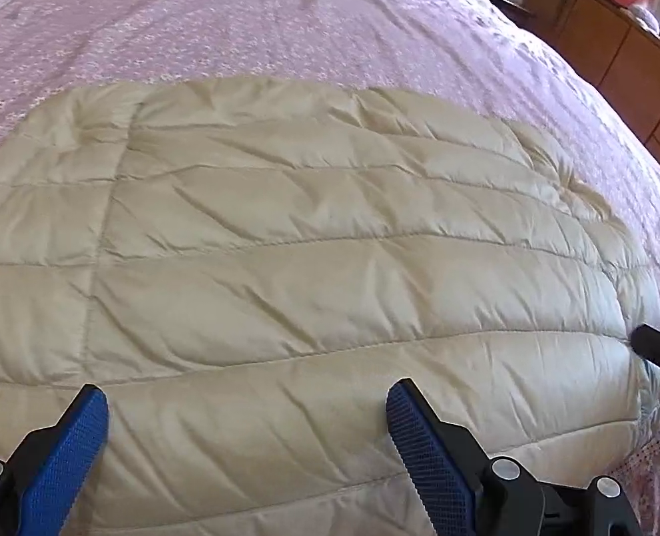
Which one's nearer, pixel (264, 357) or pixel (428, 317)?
pixel (264, 357)
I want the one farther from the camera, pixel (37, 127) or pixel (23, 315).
pixel (37, 127)
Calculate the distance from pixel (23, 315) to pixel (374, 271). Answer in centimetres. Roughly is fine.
13
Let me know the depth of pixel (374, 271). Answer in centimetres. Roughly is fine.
16
